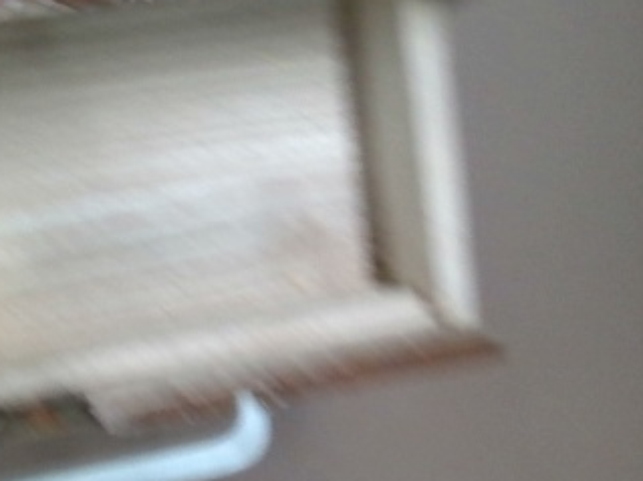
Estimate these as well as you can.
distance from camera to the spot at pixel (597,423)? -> 51.4 centimeters
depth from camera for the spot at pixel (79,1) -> 22.6 centimeters
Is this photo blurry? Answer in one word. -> Yes
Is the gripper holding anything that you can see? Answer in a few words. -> Nothing that can be seen
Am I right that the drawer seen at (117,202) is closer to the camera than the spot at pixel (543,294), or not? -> Yes
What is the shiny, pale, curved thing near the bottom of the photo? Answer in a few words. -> A drawer handle
